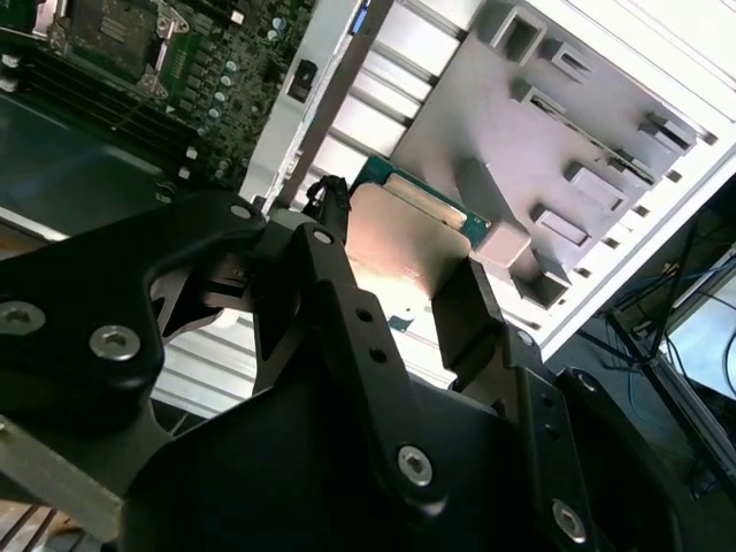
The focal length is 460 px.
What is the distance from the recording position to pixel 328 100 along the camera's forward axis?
37.0 cm

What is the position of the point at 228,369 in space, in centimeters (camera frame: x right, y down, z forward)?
(-16.8, 11.8, 55.3)

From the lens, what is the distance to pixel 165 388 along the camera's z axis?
1.866 ft

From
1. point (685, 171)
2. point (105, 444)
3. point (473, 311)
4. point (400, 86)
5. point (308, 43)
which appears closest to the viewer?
point (105, 444)

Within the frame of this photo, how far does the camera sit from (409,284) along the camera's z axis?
0.526ft

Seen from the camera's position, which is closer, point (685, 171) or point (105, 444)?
point (105, 444)

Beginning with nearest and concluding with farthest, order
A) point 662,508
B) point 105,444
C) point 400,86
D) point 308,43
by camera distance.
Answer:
point 105,444 → point 662,508 → point 308,43 → point 400,86

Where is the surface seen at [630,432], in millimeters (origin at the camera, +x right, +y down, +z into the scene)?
(60, 36, 102)

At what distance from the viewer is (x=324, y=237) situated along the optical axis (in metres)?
0.116

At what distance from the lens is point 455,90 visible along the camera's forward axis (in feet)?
1.237

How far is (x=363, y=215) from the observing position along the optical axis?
14.7cm

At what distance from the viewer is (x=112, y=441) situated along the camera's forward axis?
0.210 ft

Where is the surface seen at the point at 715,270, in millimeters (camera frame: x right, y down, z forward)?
(865, -4, 1115)

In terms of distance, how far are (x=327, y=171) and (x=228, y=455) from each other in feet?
1.247

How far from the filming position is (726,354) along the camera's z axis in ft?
4.625

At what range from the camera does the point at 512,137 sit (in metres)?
0.395

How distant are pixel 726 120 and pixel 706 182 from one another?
0.055 meters

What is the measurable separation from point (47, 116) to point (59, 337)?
0.416 meters

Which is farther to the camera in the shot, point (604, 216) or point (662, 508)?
point (604, 216)

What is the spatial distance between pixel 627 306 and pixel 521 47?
121.9 cm

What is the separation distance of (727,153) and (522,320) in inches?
9.47

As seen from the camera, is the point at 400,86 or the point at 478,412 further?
the point at 400,86
